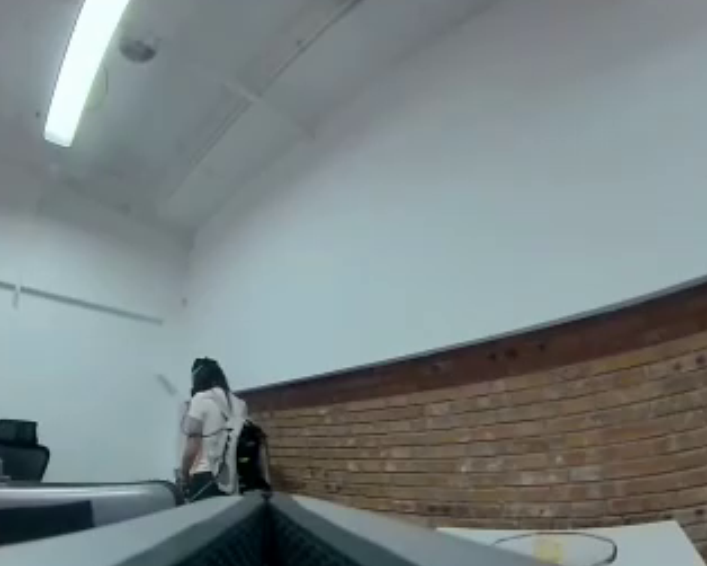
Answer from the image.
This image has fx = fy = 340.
<question>Depth of the spot at (57, 476) from the viewer (meters)?</question>
<answer>1.55 m.</answer>
<question>Camera distance of the spot at (487, 420) (meters)?</question>
<answer>1.31 m.</answer>
<question>What's the z-distance of the spot at (341, 443) from the camera (meters)?</question>
<answer>1.68 m.</answer>
<question>Who is nearer to the camera, the spot at (82, 120) or the spot at (453, 515)?</question>
<answer>The spot at (453, 515).</answer>
<question>i need the depth for the spot at (482, 413)
In meters, please.</question>
<answer>1.33 m.</answer>
<question>Is the spot at (197, 161) less than 2 m out from the lens? Write 1 for yes and 0 for no.</question>
<answer>0</answer>
